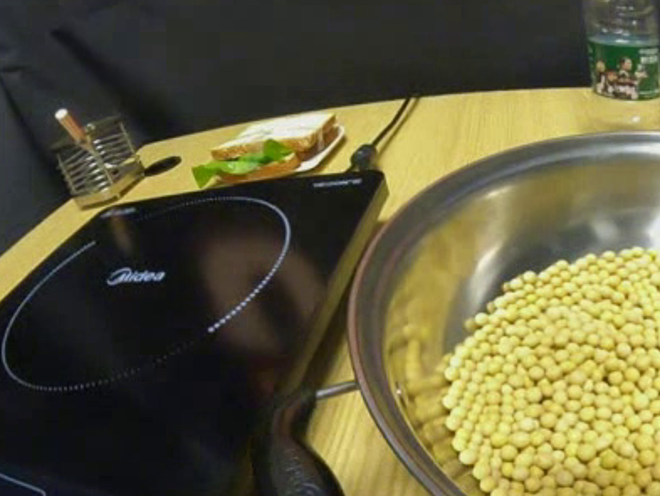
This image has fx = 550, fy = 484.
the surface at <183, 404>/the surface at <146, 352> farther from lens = The surface at <146, 352>
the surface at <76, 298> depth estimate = 302mm
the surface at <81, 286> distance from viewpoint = 315mm
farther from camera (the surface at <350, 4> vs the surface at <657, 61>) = The surface at <350, 4>
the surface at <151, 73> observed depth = 836mm
